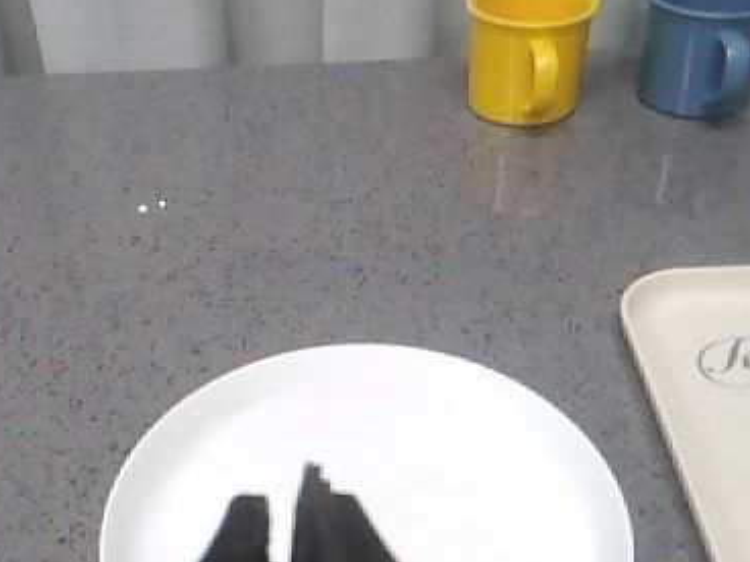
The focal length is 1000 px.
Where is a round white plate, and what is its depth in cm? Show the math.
Position in the image: (490, 495)
Endpoints: (121, 470), (630, 552)
Size in pixels = √((630 − 121)² + (552 − 470)²) = 516 px
Actual size ≈ 18.4 cm
Distance from the camera = focal length × actual size / size in pixels = 1000 × 18.4 / 516 = 35.7 cm
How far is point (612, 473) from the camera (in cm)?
38.9
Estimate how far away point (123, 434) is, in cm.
42.1
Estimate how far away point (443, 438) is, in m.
0.40
